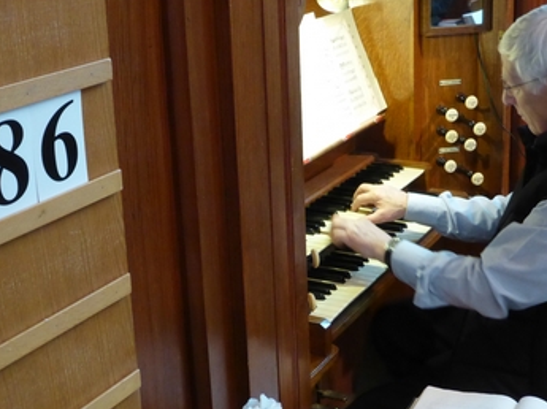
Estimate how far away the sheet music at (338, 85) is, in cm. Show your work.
Opposite edges: (309, 13), (314, 159)
Physical size ~ 35.2 cm
Size in the image = sqrt((314 - 309)**2 + (159 - 13)**2) = 146 px
Focal length ~ 930 px
Depth = focal length * physical size / size in the image = 930 * 35.2 / 146 = 224.2 cm
